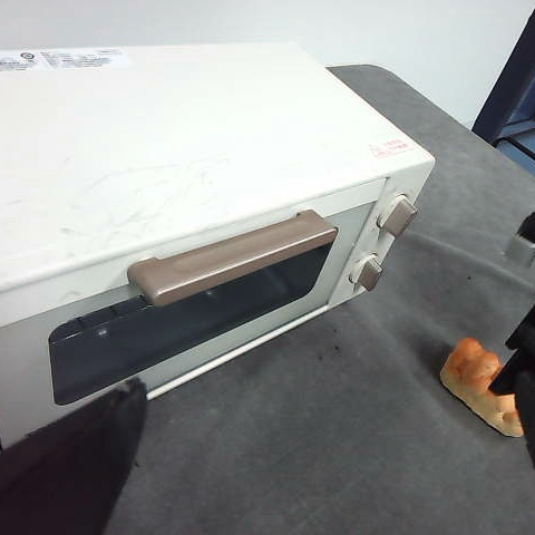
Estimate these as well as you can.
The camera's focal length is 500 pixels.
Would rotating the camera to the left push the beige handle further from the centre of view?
No
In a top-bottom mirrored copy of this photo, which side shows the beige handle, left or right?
Left
